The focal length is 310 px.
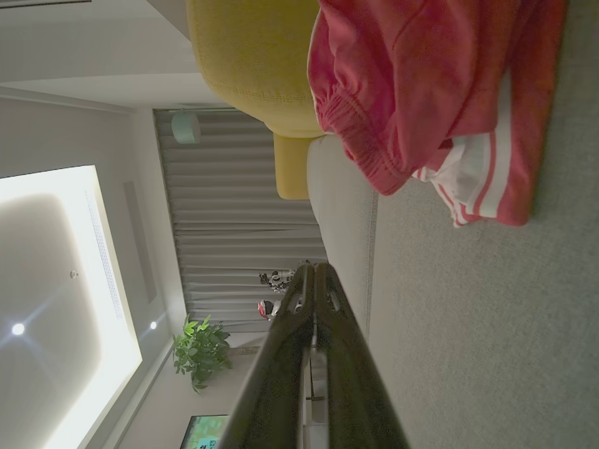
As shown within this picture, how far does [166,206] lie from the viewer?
12.922 ft

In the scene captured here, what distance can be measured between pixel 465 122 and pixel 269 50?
0.454 metres

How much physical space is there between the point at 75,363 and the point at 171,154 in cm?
242.3

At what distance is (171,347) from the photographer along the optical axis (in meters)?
4.233

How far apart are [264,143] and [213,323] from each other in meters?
2.583

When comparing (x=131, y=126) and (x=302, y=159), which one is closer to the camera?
(x=302, y=159)

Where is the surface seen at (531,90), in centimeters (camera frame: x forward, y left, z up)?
(13.5, -10.4, 6.0)

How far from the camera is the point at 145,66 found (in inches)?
69.60

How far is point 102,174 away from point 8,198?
3.439 feet

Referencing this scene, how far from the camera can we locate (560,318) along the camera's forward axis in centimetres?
12.8

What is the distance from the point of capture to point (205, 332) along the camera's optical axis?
3.594 metres

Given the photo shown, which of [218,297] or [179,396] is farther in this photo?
[218,297]

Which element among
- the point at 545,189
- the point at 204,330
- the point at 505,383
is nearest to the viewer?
the point at 545,189

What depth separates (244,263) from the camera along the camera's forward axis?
415.8cm

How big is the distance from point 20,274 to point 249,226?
230.5 cm

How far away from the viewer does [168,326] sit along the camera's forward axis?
171.18 inches

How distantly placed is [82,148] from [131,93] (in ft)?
2.783

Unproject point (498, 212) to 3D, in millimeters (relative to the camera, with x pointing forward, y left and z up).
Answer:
(147, -98, 6)

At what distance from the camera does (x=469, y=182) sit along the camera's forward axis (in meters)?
0.162

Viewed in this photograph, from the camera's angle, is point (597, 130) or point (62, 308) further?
point (62, 308)

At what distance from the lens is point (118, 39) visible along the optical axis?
1734 millimetres

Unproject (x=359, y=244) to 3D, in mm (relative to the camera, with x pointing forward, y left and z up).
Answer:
(699, -137, -47)

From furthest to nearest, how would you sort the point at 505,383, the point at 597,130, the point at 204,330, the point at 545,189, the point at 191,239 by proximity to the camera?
the point at 191,239 → the point at 204,330 → the point at 505,383 → the point at 545,189 → the point at 597,130
